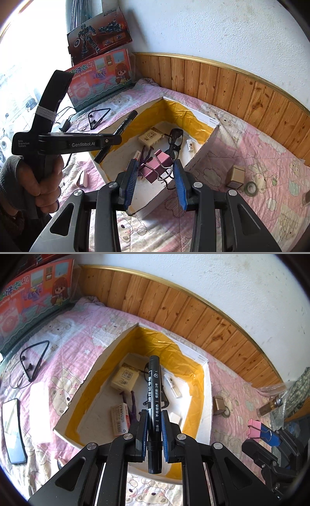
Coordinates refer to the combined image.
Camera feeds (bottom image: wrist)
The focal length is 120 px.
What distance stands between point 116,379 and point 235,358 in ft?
2.050

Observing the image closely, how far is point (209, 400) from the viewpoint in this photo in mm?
217

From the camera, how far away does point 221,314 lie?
402mm

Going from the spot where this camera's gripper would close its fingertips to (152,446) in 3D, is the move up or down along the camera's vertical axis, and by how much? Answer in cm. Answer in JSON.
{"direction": "down", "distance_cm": 2.8}

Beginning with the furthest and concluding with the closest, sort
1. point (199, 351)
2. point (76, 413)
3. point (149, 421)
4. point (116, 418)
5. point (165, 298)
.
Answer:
point (199, 351) → point (165, 298) → point (116, 418) → point (76, 413) → point (149, 421)

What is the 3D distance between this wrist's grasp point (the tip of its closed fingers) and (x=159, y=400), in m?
0.019

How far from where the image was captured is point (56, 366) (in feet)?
0.811

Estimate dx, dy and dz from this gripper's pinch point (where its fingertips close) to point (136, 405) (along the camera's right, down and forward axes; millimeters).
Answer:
(-40, 26, 146)

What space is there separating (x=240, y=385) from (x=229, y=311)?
1.304 ft

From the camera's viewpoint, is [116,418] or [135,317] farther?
[135,317]

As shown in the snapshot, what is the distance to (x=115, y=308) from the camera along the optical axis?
1.679 ft

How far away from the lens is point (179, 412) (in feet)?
1.020

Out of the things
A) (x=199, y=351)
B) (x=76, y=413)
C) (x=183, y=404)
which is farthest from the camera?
(x=199, y=351)

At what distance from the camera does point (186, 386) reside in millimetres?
363

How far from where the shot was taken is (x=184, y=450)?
6.3 centimetres

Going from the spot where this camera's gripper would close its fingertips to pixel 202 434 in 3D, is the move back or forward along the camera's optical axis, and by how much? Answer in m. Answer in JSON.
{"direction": "forward", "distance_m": 0.053}

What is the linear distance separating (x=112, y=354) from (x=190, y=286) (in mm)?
433

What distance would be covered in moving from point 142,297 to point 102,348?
31.7 cm

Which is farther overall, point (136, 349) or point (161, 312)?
point (161, 312)

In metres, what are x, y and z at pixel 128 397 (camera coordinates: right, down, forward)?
(-0.060, 0.041, 0.278)

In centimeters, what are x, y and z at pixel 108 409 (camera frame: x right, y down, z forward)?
(-10.2, 6.6, 24.9)

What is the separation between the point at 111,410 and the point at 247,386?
757 mm

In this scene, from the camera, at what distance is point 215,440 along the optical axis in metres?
0.295

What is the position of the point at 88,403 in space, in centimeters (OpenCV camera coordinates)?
(-13.1, 4.7, 20.9)

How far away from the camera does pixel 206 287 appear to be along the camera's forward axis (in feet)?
1.100

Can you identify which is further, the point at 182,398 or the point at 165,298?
the point at 165,298

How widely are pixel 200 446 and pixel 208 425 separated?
13.4 centimetres
